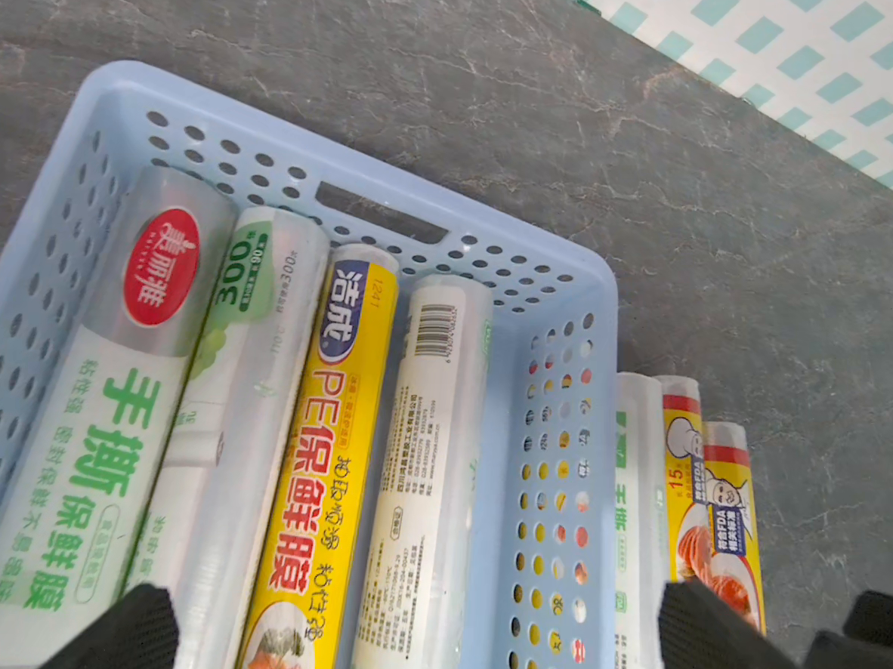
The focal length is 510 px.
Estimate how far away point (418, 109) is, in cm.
35.5
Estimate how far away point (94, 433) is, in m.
0.190
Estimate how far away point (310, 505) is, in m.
0.222
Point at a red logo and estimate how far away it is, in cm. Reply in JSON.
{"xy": [168, 247], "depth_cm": 21.9}
